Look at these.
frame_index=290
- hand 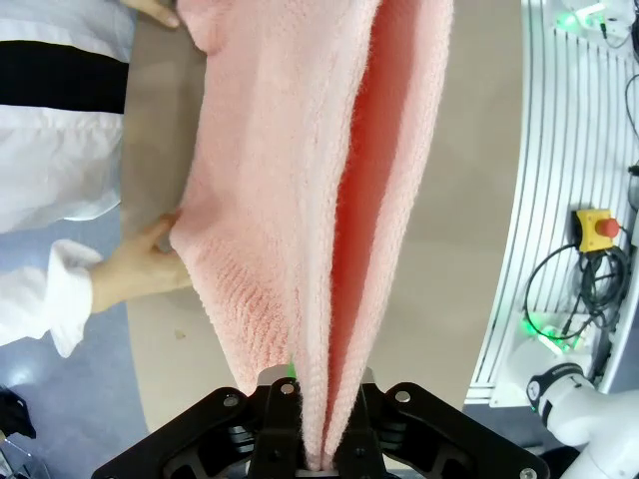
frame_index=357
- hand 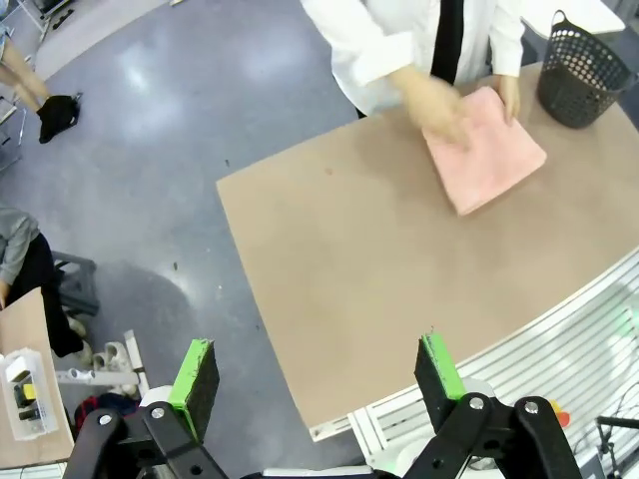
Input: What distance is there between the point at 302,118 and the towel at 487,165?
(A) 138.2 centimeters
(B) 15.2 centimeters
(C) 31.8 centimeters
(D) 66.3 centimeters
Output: A
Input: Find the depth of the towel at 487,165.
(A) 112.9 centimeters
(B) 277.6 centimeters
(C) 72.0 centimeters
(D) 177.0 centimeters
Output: C
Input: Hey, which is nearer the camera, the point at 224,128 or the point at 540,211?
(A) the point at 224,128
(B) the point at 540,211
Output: B
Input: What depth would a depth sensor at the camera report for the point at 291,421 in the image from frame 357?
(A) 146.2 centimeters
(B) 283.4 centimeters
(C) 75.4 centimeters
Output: A
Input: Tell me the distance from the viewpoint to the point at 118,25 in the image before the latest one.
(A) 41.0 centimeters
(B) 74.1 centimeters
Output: A
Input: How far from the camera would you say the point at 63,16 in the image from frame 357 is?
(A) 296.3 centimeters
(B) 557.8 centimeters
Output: A
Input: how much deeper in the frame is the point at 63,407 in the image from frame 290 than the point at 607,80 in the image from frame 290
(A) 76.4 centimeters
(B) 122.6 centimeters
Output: B
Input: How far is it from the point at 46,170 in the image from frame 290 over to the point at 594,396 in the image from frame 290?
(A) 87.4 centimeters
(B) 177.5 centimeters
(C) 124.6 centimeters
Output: A
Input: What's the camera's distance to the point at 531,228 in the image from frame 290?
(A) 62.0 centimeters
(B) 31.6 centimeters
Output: A
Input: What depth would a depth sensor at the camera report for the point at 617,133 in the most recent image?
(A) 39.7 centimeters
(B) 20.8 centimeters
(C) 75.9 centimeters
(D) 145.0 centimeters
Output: C
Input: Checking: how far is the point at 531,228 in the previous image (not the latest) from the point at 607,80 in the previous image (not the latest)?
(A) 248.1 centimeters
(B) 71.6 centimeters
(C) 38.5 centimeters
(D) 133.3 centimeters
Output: C
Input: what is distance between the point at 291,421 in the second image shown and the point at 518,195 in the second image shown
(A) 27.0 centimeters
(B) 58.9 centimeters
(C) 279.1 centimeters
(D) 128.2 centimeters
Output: D
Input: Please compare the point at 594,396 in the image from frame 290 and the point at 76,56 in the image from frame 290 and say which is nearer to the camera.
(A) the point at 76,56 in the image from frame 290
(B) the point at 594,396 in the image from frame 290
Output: A
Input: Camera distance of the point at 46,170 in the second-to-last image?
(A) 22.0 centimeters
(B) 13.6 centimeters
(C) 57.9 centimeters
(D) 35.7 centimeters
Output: D
